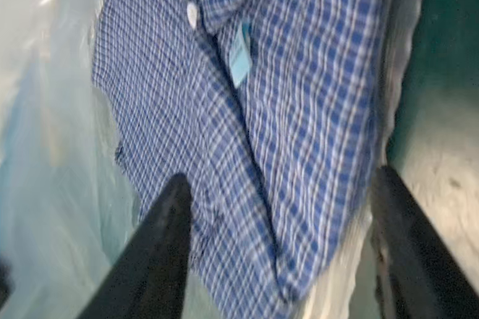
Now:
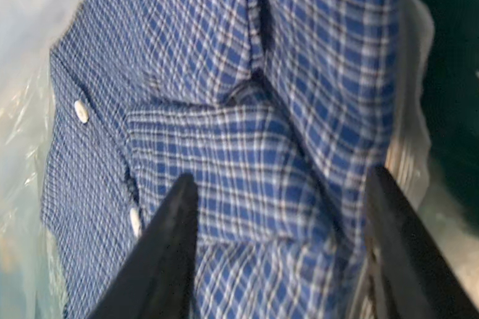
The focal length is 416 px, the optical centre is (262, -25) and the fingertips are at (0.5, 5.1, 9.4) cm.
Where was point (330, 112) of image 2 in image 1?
out of view
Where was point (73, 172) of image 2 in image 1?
[126, 19]
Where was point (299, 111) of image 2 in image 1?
out of view
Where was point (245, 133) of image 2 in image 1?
out of view
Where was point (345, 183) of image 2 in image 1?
out of view
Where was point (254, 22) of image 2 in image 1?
out of view
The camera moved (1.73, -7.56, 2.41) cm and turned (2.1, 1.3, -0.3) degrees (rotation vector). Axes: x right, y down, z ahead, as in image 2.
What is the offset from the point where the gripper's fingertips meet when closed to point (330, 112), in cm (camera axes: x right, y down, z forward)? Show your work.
Match in image 1: out of view, so can't triangulate
Depth by eye ≈ 10.8 cm
Right of the camera ≈ 1.8 cm
Down from the camera ≈ 3.3 cm
Offset = (right, down, depth) - fingertips = (1.8, 3.3, 10.8) - (0.5, 5.1, 9.4) = (1.3, -1.8, 1.4) cm
Between the fingers? no
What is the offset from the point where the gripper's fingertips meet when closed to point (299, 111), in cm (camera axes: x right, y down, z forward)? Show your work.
Match in image 1: out of view, so can't triangulate
Depth by eye ≈ 11.7 cm
Right of the camera ≈ 1.0 cm
Down from the camera ≈ 3.6 cm
Offset = (right, down, depth) - fingertips = (1.0, 3.6, 11.7) - (0.5, 5.1, 9.4) = (0.5, -1.5, 2.3) cm
Between the fingers? no
